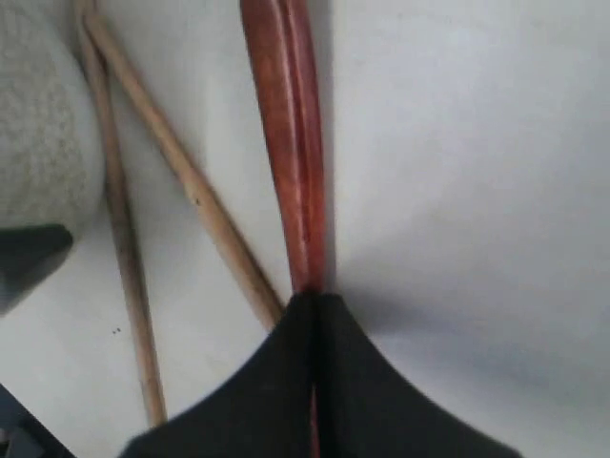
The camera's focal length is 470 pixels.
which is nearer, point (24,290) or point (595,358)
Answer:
point (595,358)
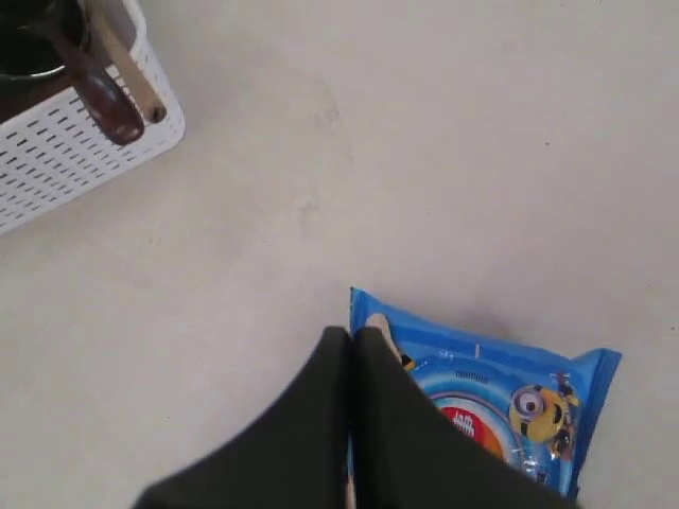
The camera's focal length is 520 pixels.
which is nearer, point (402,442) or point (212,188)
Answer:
point (402,442)
